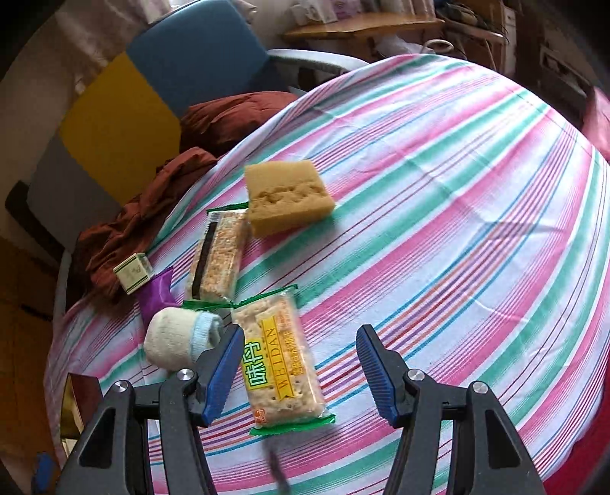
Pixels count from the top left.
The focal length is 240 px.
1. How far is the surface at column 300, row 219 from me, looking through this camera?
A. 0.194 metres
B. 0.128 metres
A
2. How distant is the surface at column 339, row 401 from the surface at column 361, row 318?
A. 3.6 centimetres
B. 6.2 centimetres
B
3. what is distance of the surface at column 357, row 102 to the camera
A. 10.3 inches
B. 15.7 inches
A
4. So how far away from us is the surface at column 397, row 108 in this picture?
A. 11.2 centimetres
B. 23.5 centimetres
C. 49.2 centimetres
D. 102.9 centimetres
B
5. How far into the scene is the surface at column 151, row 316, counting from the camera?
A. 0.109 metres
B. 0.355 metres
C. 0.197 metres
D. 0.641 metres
C
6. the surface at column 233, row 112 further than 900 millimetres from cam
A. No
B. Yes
A
